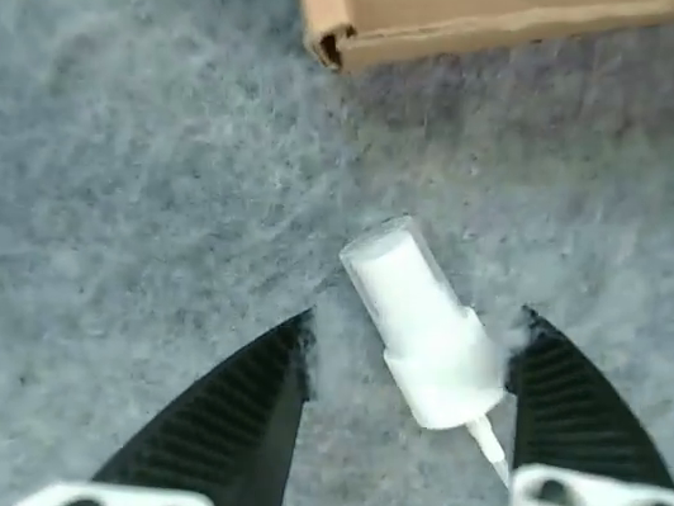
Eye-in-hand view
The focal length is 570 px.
The camera sees the spot at pixel <399, 225> at a depth of 12.6 cm.
The spot at pixel <478, 174> has a depth from the camera of 12.5 cm.
In this image, the depth of the spot at pixel <95, 20> is roughly 11.9 cm.
Straight-line distance, the spot at pixel <399, 225> to the spot at pixel <95, 20>: 7.7 cm.
